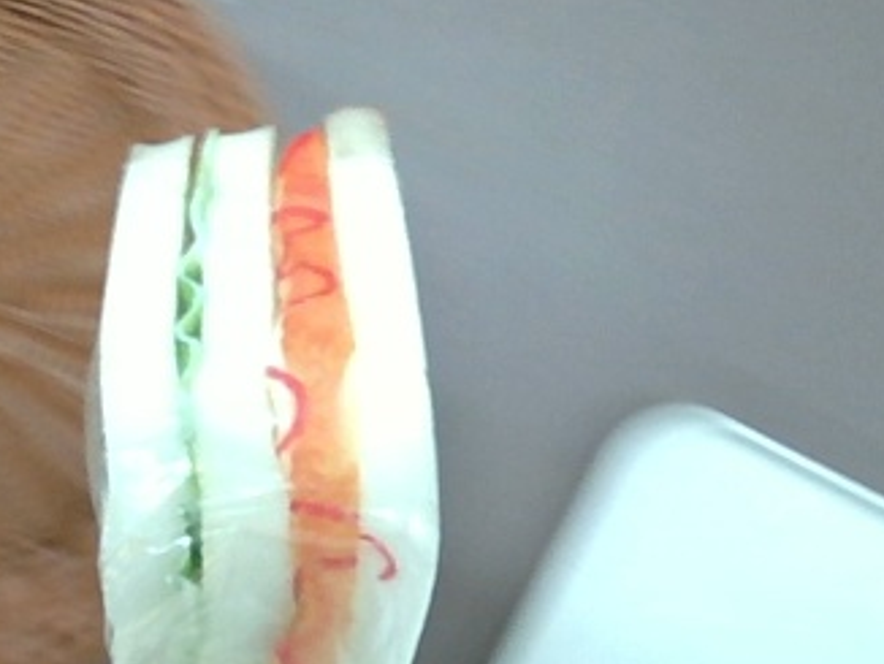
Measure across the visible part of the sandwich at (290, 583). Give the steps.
True size ≈ 4.5 cm
Edges: (104, 597), (434, 573)
Apparent size = √((434 − 104)² + (597 − 573)²) = 331 px
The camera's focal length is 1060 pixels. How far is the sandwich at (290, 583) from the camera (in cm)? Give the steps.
Depth = focal length × true size ÷ apparent size = 1060 × 4.5 ÷ 331 = 14.4 cm
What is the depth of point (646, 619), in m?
0.403
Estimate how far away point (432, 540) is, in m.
0.147
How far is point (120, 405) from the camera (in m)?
0.150
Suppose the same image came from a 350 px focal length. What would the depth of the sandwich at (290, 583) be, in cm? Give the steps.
Depth = focal length × true size ÷ apparent size = 350 × 4.5 ÷ 331 = 4.8 cm
